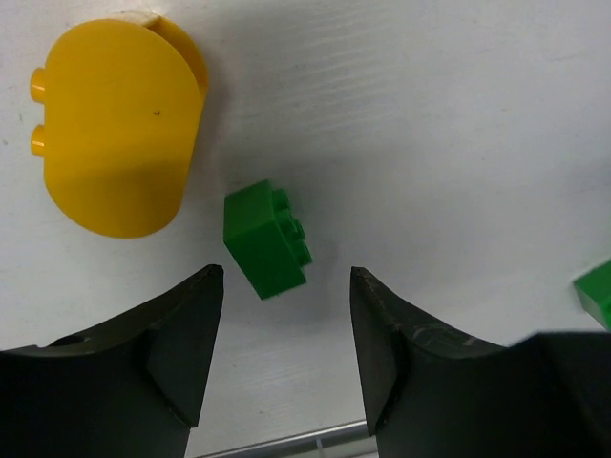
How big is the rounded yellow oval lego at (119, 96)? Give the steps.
Actual span ≈ 6.1 cm
Opposite edges: (118, 20), (121, 236)
Span in pixels = √((121 − 118)² + (236 − 20)²) = 216 px
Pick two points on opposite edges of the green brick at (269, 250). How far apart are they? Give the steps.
Actual span ≈ 4.2 cm
Opposite edges: (243, 189), (286, 289)
Span in pixels = √((286 − 243)² + (289 − 189)²) = 109 px
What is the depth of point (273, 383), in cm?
22.4
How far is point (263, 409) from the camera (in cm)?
23.8
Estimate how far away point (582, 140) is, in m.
0.16
